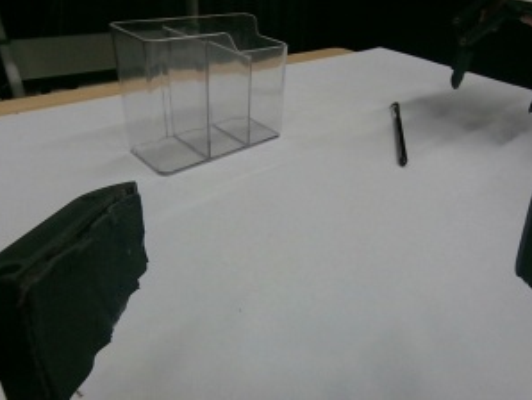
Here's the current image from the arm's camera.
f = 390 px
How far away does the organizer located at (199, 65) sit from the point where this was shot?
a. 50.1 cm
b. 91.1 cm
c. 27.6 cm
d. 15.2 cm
c
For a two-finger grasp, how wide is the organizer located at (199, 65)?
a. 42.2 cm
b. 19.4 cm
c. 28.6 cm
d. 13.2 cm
d
